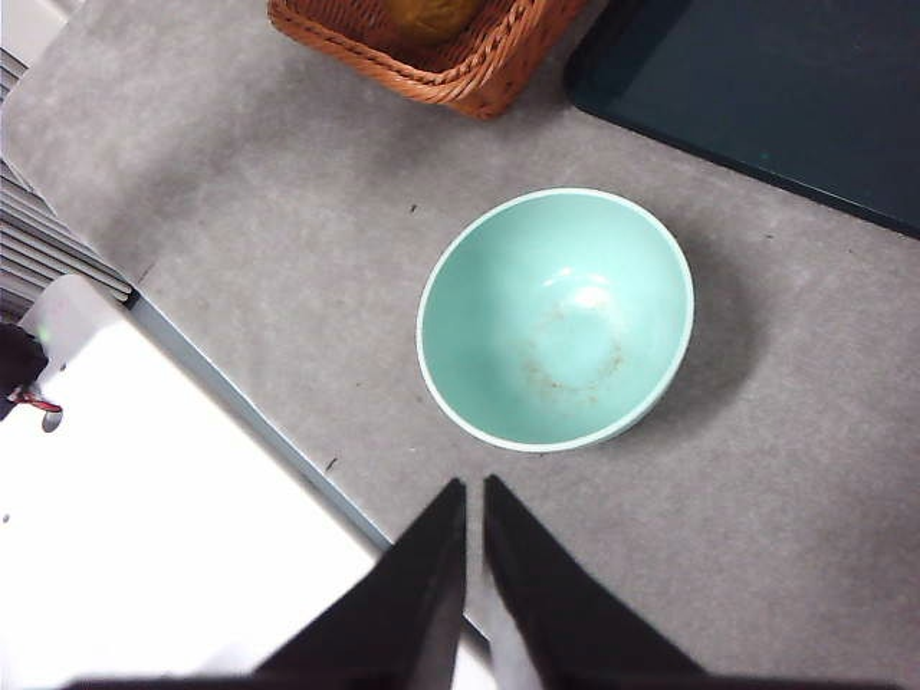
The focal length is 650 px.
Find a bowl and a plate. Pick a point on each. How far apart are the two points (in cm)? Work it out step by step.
Bowl: at (554, 318), depth ~ 32.5 cm
Plate: at (776, 86), depth ~ 32.6 cm
Difference in the image plane ~ 16.1 cm
Depth difference = 32.6 - 32.5 = 0.1 cm
Distance = sqrt(difference in the image plane**2 + depth difference**2) = sqrt(16.1**2 + 0.1**2) = 16.1 cm
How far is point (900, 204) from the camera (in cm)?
28.3
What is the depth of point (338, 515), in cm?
34.2
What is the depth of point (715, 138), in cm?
32.9
